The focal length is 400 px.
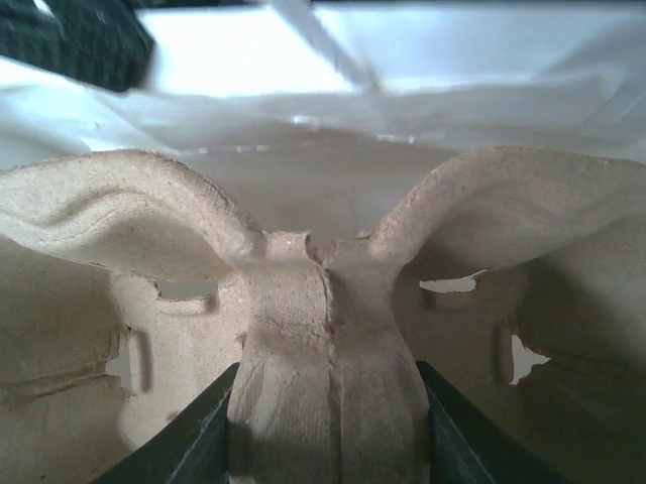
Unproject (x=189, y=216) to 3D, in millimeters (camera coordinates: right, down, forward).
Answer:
(-24, -5, 74)

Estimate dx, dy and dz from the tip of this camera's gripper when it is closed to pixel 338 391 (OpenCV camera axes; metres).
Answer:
(0.001, -0.008, -0.029)

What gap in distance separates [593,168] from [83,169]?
0.333ft

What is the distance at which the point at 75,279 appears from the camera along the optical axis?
0.12m

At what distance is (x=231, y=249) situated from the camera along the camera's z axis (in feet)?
0.23

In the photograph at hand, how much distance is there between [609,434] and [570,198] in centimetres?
8.4

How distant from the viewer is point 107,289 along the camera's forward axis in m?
0.13

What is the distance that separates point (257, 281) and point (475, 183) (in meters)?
0.05

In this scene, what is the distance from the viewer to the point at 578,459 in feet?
0.39

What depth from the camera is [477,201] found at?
8.2cm

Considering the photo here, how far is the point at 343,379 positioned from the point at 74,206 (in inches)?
2.56

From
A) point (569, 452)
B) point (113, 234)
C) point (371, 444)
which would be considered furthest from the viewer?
point (569, 452)

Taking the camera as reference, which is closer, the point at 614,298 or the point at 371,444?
the point at 371,444

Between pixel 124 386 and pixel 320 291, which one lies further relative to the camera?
pixel 124 386

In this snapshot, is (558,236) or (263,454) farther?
(558,236)

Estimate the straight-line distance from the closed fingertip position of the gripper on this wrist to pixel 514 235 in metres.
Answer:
0.06

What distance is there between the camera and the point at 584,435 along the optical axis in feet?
0.40

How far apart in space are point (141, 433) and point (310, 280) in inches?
4.12

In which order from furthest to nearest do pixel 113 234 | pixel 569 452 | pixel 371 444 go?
pixel 569 452
pixel 113 234
pixel 371 444

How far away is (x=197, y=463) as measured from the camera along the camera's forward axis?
5.6 cm

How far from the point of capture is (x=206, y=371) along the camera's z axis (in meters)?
0.13

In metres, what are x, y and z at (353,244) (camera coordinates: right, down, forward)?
(0.007, 0.000, 0.075)

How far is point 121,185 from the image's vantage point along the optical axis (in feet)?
0.25

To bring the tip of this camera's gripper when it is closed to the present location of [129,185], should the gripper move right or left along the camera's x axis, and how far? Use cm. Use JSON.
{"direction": "left", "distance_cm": 4.0}

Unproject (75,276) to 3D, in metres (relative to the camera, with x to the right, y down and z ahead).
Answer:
(-0.076, 0.010, 0.123)

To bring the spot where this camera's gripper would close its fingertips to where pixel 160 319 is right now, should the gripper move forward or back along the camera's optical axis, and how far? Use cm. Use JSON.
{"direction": "forward", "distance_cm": 3.8}

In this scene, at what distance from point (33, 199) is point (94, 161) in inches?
0.65
